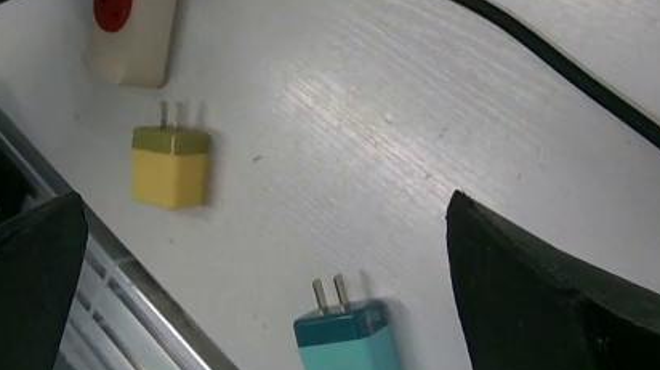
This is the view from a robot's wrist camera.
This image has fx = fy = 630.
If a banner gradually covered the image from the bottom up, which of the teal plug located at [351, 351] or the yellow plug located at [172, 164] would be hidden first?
the teal plug
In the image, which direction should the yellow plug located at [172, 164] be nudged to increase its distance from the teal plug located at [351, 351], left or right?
left
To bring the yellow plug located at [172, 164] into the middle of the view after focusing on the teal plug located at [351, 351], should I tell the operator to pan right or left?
left
